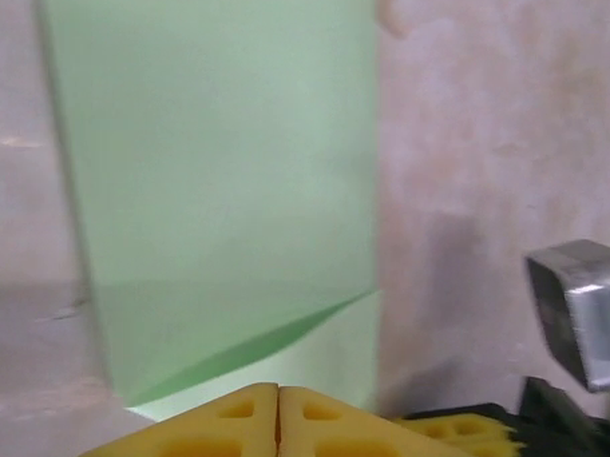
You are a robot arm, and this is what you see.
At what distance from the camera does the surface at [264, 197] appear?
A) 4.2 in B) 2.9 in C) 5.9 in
C
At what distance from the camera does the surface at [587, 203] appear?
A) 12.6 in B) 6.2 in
A
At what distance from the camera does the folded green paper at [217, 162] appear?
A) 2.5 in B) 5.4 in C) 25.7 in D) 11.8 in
B
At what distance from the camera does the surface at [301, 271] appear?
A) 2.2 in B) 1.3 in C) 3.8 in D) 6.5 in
D
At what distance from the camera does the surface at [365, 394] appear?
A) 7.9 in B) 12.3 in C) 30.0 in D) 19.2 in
A
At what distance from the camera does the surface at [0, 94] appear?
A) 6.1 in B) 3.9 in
B
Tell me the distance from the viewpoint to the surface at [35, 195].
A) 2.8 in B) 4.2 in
B
